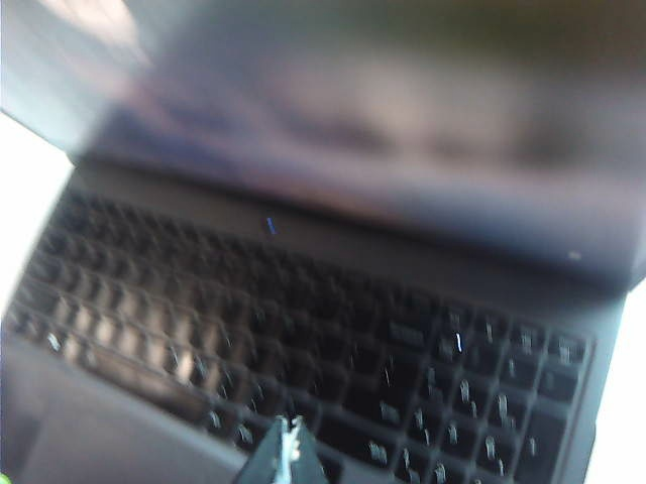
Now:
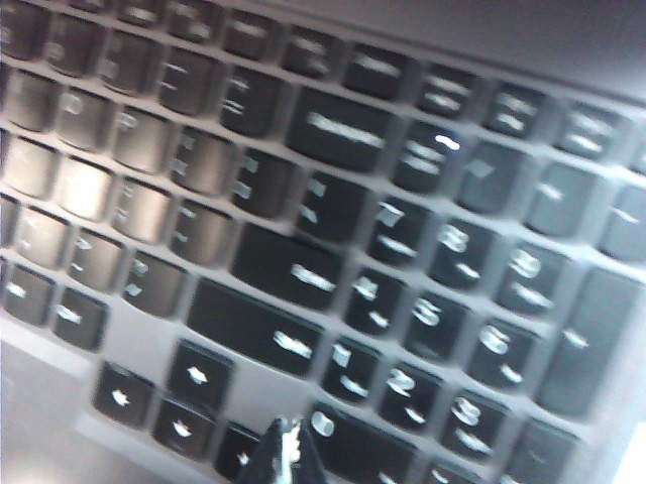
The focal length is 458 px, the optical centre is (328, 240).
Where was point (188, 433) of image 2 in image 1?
out of view
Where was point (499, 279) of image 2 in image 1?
[490, 410]
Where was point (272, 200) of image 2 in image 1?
[368, 364]
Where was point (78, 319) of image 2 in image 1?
[252, 432]
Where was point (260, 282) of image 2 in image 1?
[361, 410]
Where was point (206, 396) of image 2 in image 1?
out of view
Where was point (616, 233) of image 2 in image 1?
[547, 386]
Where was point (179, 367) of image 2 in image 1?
hidden
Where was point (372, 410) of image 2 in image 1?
out of view
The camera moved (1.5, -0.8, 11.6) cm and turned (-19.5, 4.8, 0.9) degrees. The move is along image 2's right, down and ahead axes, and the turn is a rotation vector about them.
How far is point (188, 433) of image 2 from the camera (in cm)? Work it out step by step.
Same point in image 1: out of view, so can't triangulate
Estimated depth ≈ 13.0 cm
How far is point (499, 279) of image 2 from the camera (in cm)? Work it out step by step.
Same point in image 1: (490, 410)
Lens distortion: small
Corrected for the turn = (490, 410) rotated by (19.5, -4.8, -0.9) degrees = (441, 243)
Parallax in x = 441 − 499 = -58 px
Pixels from centre = 441 − 328 = 113 px
Depth = (focal length × move right − pixels from centre × move ahead) / parallax = (458 × 1.5 − 113 × 11.6) / (-58) = (687 − 1310.8) / (-58) = -623.8 / (-58) = 10.8 cm
